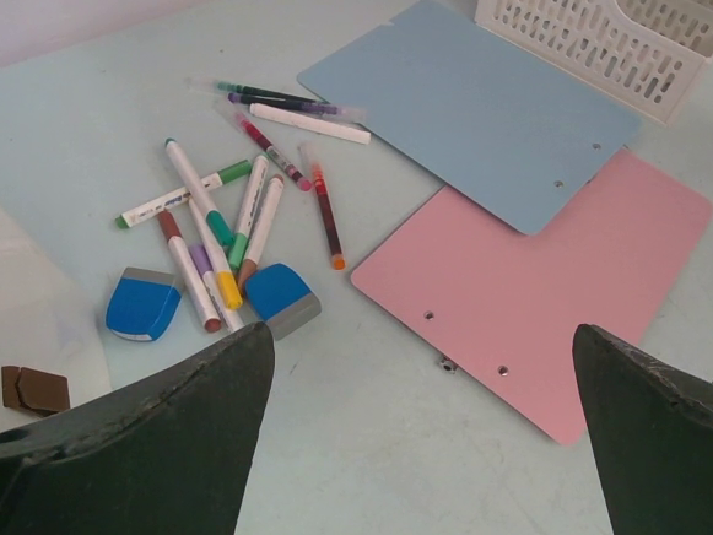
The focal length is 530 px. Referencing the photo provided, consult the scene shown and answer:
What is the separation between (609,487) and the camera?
114mm

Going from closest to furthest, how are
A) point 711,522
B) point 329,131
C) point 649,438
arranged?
point 711,522 < point 649,438 < point 329,131

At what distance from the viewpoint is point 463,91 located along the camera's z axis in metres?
0.557

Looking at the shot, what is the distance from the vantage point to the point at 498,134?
1.714ft

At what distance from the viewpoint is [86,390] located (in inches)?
13.94

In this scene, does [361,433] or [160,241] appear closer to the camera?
[361,433]

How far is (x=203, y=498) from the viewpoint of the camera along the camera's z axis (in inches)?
4.28

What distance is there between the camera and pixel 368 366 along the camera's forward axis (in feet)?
1.345

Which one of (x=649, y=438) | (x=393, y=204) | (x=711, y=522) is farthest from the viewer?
(x=393, y=204)

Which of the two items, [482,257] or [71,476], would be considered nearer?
[71,476]

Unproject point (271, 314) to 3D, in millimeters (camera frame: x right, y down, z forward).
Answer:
(-62, 36, 411)

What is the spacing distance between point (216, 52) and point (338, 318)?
1.131 feet

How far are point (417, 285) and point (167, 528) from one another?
0.356m

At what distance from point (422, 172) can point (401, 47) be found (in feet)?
0.596

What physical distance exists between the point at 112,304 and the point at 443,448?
268mm

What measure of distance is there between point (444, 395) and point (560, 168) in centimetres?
25.3

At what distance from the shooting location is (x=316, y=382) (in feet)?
1.329

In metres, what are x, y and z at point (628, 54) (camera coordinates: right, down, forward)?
(0.282, -0.221, 0.514)

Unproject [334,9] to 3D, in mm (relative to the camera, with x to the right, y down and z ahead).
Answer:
(-24, -306, 633)

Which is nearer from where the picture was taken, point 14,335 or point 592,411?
point 592,411

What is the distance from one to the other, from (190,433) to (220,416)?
0.014m

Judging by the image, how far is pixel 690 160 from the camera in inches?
20.22

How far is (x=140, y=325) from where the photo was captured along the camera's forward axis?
411 millimetres
